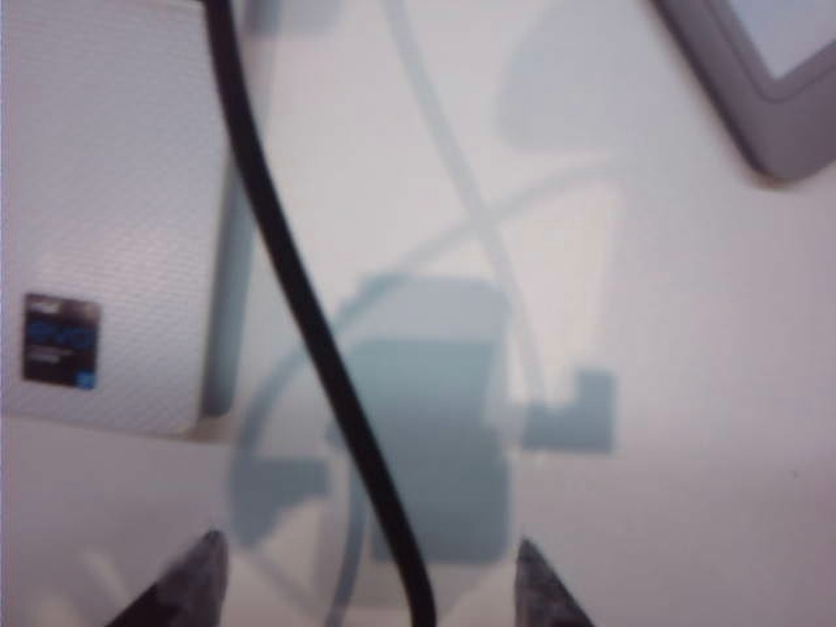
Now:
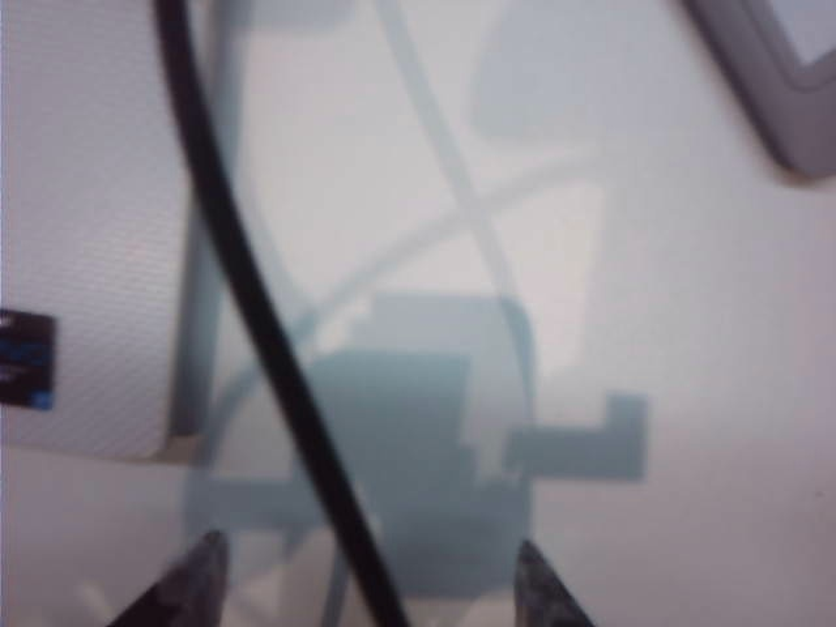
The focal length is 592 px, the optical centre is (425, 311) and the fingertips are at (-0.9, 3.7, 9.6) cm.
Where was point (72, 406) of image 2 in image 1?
[112, 386]
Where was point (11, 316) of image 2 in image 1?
[57, 303]
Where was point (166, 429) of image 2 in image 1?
[198, 408]
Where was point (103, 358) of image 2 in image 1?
[143, 342]
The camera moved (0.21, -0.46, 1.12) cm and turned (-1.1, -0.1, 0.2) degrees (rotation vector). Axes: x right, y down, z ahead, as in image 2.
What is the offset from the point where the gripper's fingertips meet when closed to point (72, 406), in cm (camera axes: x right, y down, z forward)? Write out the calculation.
Same point in image 1: (112, 386)
Lens distortion: small
With the camera's turn undone = (112, 386) rotated by (1.1, 0.1, -0.2) degrees = (114, 376)
Parallax in x = 114 - 72 = 42 px
Pixels from centre = 114 - 425 = -311 px
Depth = (focal length * move right - pixels from centre * move ahead) / parallax = (592 * 0.21 - (-311) * 1.12) / 42 = (124.32 - (-348.32)) / 42 = 472.64 / 42 = 11.3 cm
Right of the camera = (x - centre x) * depth / focal length = (72 - 425) * 11.3 / 592 = -6.7 cm
Down from the camera = (y - centre y) * depth / focal length = (406 - 311) * 11.3 / 592 = 1.8 cm
From the fingertips = (right, down, depth) - fingertips = (-6.7, 1.8, 11.3) - (-0.9, 3.7, 9.6) = (-5.8, -1.9, 1.7) cm
Would the fingertips close on that exact spot? no
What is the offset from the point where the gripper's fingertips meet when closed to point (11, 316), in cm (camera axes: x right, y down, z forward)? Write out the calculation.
Same point in image 1: (57, 303)
Lens distortion: small
With the camera's turn undone = (57, 303) rotated by (1.1, 0.1, -0.2) degrees = (58, 293)
Parallax in x = 58 - 11 = 47 px
Pixels from centre = 58 - 425 = -367 px
Depth = (focal length * move right - pixels from centre * move ahead) / parallax = (592 * 0.21 - (-367) * 1.12) / 47 = (124.32 - (-411.04)) / 47 = 535.36 / 47 = 11.4 cm
Right of the camera = (x - centre x) * depth / focal length = (11 - 425) * 11.4 / 592 = -8.0 cm
Down from the camera = (y - centre y) * depth / focal length = (316 - 311) * 11.4 / 592 = 0.1 cm
From the fingertips = (right, down, depth) - fingertips = (-8.0, 0.1, 11.4) - (-0.9, 3.7, 9.6) = (-7.1, -3.6, 1.8) cm
Would the fingertips close on that exact spot? no
